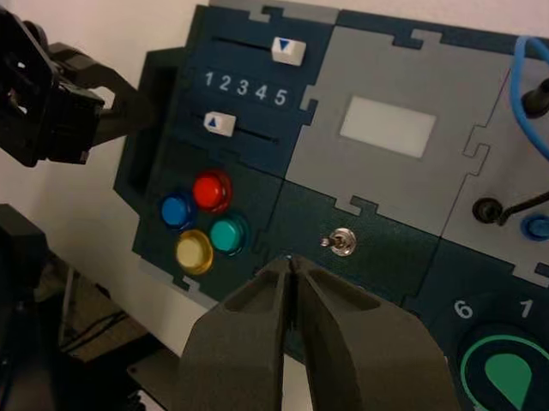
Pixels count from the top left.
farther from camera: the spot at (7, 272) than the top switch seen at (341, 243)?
yes

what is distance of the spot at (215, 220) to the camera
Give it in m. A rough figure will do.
0.26

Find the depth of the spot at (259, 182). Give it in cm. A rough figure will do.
25

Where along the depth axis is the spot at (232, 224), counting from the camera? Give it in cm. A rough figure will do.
25

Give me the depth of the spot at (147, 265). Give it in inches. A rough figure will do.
12

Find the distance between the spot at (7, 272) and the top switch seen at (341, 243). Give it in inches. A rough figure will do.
12

